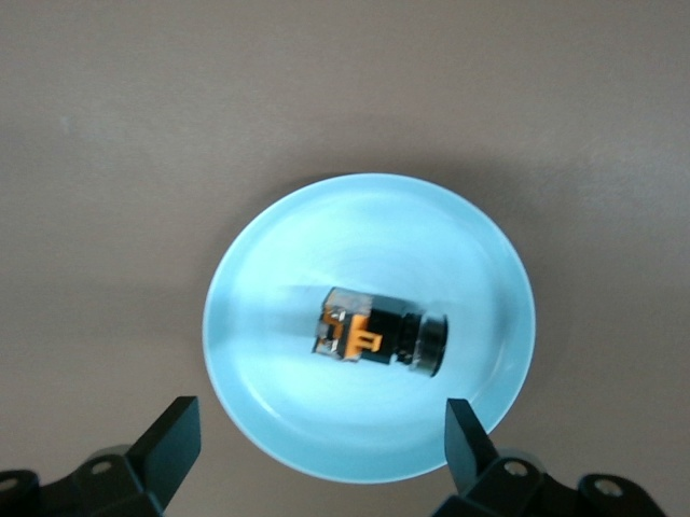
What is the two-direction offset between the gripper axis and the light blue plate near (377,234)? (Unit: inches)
right 1.1 inches and up 2.8 inches
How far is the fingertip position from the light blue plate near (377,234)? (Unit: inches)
4.3 inches
